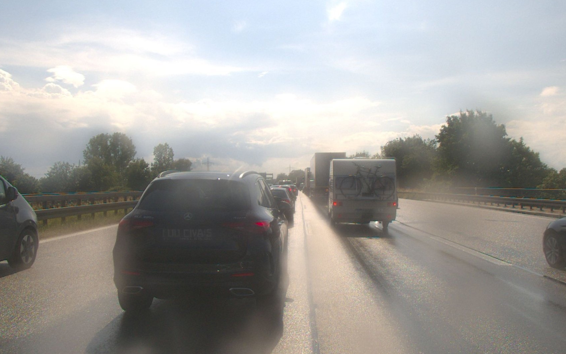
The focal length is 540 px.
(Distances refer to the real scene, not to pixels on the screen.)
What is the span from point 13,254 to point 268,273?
5810mm

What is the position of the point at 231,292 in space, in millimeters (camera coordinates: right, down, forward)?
(-508, 1082, 5243)

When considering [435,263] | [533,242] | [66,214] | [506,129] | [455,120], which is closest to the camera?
[435,263]

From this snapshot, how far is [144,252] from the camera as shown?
532 centimetres

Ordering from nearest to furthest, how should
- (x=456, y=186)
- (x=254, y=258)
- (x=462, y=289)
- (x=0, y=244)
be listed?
(x=254, y=258) < (x=462, y=289) < (x=0, y=244) < (x=456, y=186)

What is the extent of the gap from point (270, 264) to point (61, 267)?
19.6 ft

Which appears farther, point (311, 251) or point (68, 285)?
point (311, 251)

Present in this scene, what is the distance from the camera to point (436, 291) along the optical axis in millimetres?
7683

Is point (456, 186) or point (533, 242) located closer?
point (533, 242)

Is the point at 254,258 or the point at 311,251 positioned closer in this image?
the point at 254,258

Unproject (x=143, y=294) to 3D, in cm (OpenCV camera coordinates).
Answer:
(-142, 114, 545)

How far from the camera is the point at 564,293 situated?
25.5 ft

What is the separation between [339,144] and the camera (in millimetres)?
43958

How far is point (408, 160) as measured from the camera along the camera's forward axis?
259 ft

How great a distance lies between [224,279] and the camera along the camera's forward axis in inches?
211

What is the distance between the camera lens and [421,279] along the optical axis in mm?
8756

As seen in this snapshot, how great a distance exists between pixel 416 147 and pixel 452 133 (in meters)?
23.3

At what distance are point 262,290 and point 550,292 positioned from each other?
15.9 feet

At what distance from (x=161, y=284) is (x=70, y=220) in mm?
14029

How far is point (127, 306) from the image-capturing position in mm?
5192

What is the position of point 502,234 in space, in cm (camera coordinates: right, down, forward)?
(683, 171, 1677)

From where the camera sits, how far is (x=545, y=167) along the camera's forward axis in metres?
56.1

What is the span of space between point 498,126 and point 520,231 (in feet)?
135
